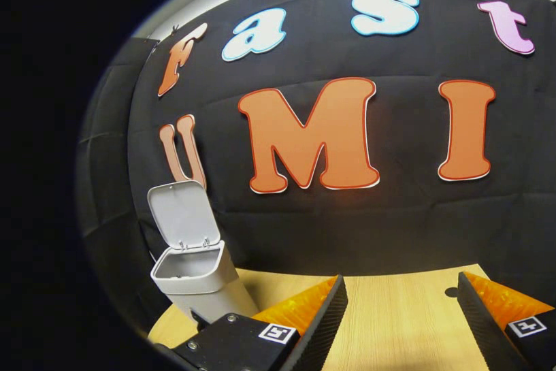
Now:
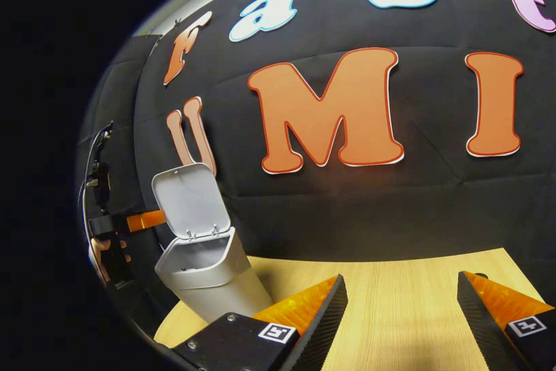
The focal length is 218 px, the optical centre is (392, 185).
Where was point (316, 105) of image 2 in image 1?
[300, 132]
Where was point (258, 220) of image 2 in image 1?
[245, 234]
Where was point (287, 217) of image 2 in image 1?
[272, 234]
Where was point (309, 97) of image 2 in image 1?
[294, 124]
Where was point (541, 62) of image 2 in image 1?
[515, 86]
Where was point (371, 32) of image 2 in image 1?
[353, 60]
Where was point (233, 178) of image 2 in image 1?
[222, 194]
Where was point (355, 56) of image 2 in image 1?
[337, 85]
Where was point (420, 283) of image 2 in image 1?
[397, 296]
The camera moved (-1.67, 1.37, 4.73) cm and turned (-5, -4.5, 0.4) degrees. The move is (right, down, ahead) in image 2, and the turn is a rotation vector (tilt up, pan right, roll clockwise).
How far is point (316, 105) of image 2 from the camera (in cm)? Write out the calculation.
In image 1: (300, 132)
Lens distortion: too large to triangulate
Depth ≈ 43.6 cm
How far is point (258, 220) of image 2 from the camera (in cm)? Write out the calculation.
In image 1: (245, 234)
Lens distortion: too large to triangulate
Depth ≈ 54.1 cm
